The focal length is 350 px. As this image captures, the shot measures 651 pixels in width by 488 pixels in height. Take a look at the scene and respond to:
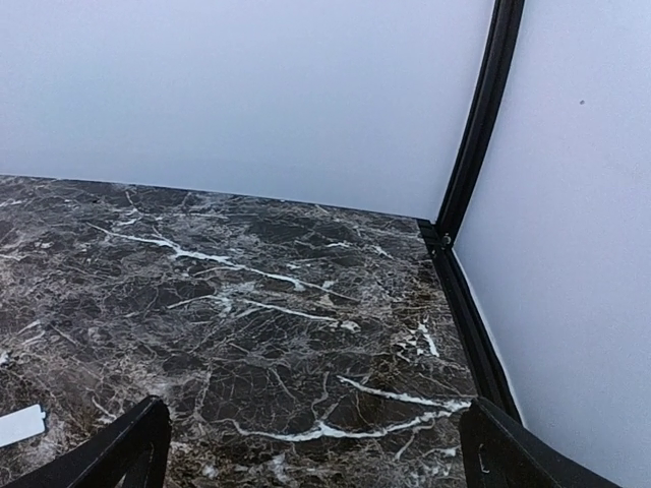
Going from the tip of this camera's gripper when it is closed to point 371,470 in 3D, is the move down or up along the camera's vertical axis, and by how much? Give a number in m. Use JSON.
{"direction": "down", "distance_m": 0.092}

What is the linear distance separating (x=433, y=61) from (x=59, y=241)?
0.512 metres

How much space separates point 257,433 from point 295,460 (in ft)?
0.100

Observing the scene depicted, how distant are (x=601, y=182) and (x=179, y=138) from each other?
0.502 metres

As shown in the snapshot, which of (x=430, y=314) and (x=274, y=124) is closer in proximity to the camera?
(x=430, y=314)

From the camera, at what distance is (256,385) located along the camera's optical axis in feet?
0.767

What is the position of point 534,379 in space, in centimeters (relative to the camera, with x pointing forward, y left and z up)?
(25.6, -19.7, -12.1)

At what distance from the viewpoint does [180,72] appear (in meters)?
0.407

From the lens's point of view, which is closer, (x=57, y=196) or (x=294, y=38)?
(x=294, y=38)

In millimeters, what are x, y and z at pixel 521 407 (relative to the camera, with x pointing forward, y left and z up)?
(261, -190, -150)

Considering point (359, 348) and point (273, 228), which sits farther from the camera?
point (273, 228)

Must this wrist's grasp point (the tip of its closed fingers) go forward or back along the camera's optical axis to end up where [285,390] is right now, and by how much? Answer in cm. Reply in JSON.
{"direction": "forward", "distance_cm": 14.0}

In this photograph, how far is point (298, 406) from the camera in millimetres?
224

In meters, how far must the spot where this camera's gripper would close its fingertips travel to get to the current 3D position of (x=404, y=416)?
0.163

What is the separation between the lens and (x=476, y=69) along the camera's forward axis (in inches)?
15.54

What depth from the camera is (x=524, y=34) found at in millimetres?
326

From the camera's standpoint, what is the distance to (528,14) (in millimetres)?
313

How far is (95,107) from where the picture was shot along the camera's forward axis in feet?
1.401

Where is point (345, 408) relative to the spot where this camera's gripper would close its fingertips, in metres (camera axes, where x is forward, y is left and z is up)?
(0.134, -0.020, -0.064)

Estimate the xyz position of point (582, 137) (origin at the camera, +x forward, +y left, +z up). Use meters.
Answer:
(0.237, -0.237, 0.095)

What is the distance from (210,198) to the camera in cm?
45.2

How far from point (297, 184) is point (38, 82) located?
470 mm

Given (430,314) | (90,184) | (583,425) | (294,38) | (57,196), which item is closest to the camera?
(583,425)

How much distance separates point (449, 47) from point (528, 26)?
111 mm

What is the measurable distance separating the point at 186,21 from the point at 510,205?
0.463 metres

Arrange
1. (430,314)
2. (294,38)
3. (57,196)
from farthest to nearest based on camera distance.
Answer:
1. (57,196)
2. (294,38)
3. (430,314)

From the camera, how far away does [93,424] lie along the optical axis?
18.0 cm
